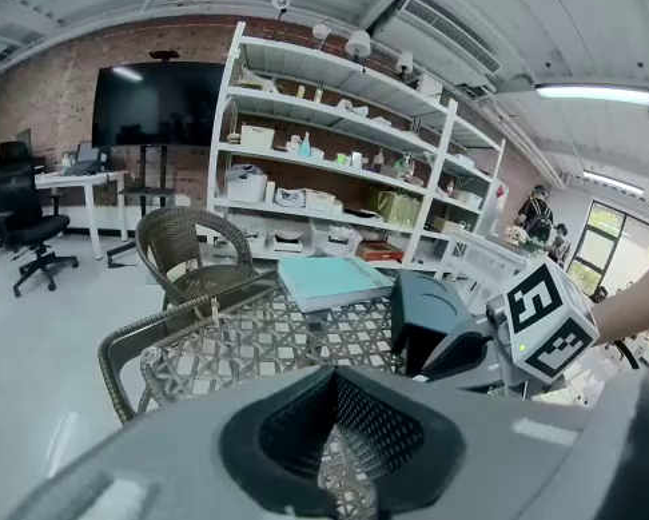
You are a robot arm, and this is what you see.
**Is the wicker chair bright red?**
No, the wicker chair is brownish grey.

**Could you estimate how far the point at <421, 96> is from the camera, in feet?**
approximately 4.6 ft

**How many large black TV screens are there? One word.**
One

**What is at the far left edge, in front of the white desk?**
It is a black office chair on wheels.

